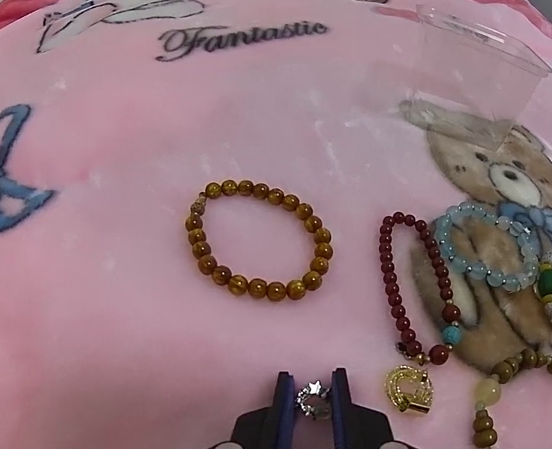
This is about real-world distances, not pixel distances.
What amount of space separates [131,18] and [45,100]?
0.456ft

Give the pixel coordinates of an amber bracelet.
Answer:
(259,241)

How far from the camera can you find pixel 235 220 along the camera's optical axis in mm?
164

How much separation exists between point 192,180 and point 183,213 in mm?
23

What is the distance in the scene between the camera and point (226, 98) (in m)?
0.23

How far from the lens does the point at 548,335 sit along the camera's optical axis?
0.430ft

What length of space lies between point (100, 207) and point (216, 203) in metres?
0.06

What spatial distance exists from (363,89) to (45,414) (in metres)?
0.28

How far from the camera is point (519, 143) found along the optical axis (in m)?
0.24

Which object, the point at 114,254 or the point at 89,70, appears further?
the point at 89,70

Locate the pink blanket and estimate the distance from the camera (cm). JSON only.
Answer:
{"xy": [115, 314], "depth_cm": 12.8}

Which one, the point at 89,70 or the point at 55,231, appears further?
the point at 89,70

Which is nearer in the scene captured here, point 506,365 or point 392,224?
point 506,365

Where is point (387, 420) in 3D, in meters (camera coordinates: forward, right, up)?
(0.083, 0.029, -0.051)

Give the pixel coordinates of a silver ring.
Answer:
[312, 400]

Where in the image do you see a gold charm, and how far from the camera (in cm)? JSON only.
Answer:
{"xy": [409, 387], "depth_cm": 11.4}

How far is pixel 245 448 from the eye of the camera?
7.2 cm

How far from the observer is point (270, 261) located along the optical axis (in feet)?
0.49

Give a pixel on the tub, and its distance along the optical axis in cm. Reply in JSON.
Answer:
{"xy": [474, 72], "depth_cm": 19.1}

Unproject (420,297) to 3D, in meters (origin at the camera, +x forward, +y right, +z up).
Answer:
(0.142, 0.060, -0.029)

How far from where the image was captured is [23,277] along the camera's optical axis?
0.13 m

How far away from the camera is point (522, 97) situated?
0.19 metres
